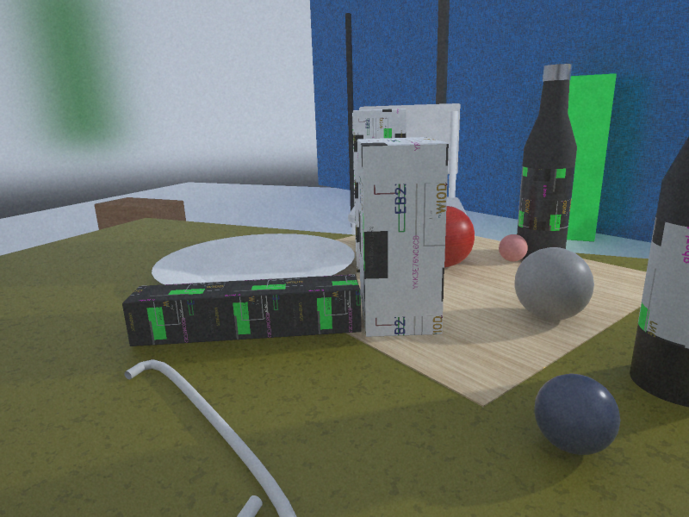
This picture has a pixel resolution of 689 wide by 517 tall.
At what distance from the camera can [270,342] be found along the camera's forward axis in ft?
1.312

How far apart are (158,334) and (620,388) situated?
1.169ft

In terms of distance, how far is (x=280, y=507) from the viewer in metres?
0.222

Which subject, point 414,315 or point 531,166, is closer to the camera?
point 414,315

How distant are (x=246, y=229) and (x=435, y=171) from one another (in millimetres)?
508

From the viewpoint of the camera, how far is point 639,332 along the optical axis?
319 millimetres

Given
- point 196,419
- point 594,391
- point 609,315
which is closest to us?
point 594,391

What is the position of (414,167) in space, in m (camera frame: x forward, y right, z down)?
(0.359, 0.054, -0.070)

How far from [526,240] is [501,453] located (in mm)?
380

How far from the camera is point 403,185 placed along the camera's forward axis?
0.363m

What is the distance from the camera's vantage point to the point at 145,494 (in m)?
0.241

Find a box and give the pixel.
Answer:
(402, 234)

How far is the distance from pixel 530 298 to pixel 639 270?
0.235m

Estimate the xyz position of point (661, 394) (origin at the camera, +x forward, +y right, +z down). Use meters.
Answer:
(0.305, 0.208, 0.089)

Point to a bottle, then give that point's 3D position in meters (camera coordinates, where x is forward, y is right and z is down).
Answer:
(549,166), at (0.551, 0.241, -0.108)

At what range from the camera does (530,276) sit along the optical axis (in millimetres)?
403

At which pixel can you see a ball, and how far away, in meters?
(554, 283), 0.389 meters

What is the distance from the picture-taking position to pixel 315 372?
351mm

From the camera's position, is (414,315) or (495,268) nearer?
(414,315)

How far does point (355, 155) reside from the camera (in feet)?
1.720
